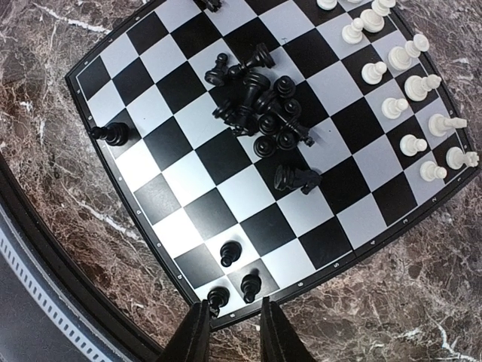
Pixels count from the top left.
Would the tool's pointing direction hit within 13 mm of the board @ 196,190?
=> No
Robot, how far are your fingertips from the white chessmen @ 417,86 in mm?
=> Approximately 188 mm
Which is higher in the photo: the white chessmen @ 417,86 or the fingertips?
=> The white chessmen @ 417,86
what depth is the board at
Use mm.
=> Approximately 191 mm
